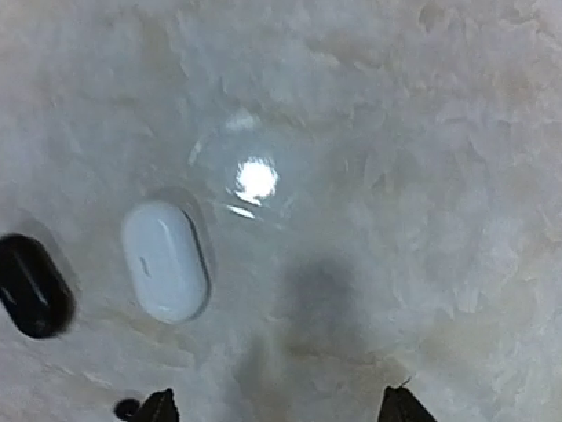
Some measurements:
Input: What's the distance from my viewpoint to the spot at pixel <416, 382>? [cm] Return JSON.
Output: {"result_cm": 26}
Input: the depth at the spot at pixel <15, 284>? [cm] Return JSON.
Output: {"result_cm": 24}
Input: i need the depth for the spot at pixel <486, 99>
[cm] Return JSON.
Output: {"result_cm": 27}
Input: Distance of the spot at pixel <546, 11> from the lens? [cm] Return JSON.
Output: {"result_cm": 27}
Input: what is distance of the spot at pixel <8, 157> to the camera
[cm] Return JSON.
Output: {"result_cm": 27}
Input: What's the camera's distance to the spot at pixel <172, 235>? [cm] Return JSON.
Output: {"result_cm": 24}
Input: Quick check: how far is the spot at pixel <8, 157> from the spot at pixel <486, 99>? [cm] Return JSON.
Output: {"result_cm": 31}
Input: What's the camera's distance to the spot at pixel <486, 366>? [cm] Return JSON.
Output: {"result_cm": 26}
